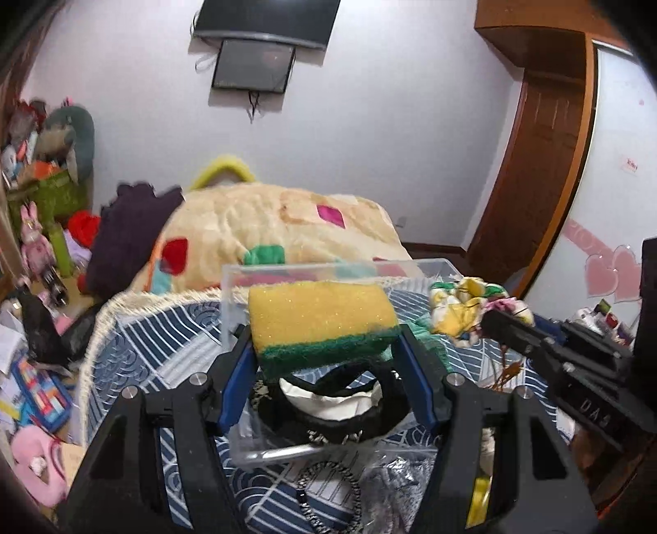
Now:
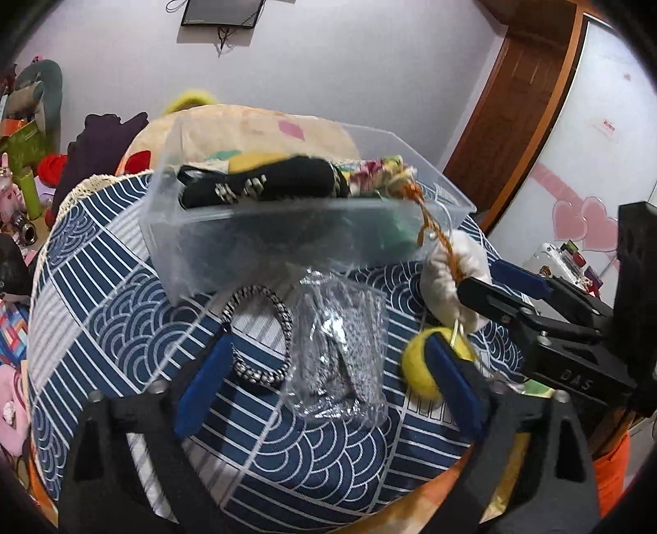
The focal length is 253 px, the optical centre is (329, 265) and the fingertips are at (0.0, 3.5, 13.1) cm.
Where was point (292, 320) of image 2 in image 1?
[360, 487]
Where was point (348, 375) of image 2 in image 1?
[405, 529]
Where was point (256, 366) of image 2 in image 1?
[329, 520]
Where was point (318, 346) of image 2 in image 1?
[385, 513]
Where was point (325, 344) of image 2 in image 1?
[390, 512]
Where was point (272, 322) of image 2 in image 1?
[341, 485]
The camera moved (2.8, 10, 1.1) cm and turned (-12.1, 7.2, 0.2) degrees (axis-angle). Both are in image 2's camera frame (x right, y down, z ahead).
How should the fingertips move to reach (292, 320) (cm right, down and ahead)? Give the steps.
Match in image 1: (360, 487)
Lens distortion: too large to triangulate
Depth: about 15.9 cm
Right of the camera = (x - centre x) * depth / focal length = (292 - 329) * 15.9 / 253 = -2.3 cm
Down from the camera = (y - centre y) * depth / focal length = (320 - 265) * 15.9 / 253 = 3.5 cm
Offset = (right, down, depth) - fingertips = (-2.3, 3.5, 15.9) - (0.0, 3.5, 13.1) = (-2.3, 0.0, 2.8) cm
Would the fingertips close on that exact spot? no
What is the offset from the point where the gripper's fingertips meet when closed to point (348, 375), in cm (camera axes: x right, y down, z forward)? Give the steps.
Match in image 1: (405, 529)
Lens distortion: too large to triangulate
Depth: about 12.2 cm
Right of the camera: about 1.0 cm
Down from the camera: about 5.7 cm
Offset = (right, down, depth) - fingertips = (1.0, 5.7, 12.2) - (0.0, 3.5, 13.1) = (1.0, 2.2, -0.9) cm
Would the fingertips close on that exact spot? no
